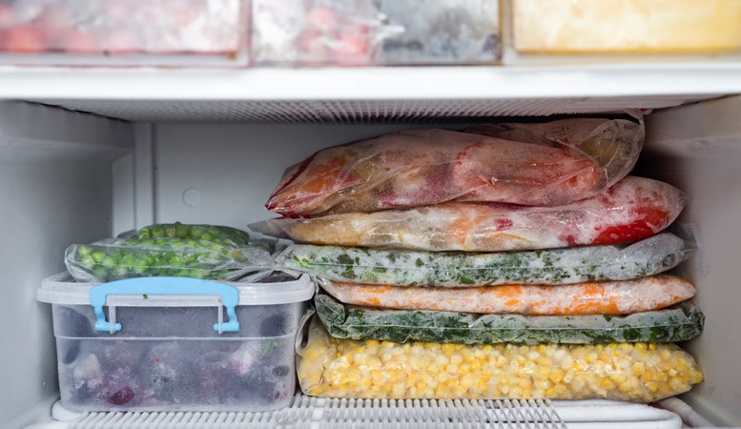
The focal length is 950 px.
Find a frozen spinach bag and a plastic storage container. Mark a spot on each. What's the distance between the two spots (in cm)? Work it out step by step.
Frozen spinach bag: at (485, 264), depth ≈ 59.6 cm
Plastic storage container: at (175, 343), depth ≈ 57.6 cm
Gap across the image ≈ 19.5 cm
Depth gap = 59.6 - 57.6 = 2.0 cm
Straight-line distance = √(gap across the image² + depth gap²) = √(19.5² + 2.0²) = 19.6 cm
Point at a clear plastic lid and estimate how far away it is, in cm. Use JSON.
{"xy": [248, 294], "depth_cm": 57.0}
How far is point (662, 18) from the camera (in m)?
0.487
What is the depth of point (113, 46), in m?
0.487
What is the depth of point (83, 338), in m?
0.576
